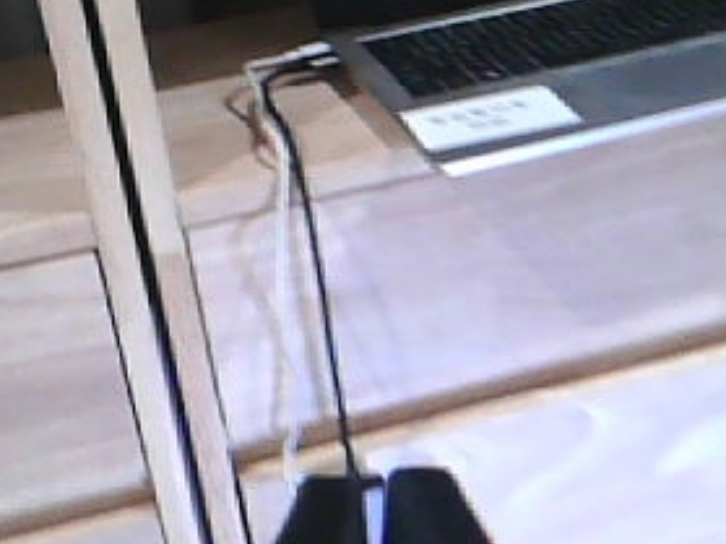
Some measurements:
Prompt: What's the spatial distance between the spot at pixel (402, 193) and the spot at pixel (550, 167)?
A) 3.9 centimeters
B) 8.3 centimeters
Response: B

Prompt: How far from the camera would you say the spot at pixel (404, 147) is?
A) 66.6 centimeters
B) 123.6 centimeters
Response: A

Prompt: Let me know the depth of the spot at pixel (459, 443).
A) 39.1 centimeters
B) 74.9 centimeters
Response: B

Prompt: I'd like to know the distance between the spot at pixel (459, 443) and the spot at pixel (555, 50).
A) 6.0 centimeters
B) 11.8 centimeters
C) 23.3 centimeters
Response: C

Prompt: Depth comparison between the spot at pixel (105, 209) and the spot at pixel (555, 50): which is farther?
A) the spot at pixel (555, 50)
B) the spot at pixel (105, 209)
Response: A

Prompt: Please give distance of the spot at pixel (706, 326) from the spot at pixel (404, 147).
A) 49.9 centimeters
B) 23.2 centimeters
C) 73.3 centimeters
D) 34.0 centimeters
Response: B

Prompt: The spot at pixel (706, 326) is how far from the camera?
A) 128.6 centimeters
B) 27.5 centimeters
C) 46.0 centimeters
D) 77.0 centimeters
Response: D

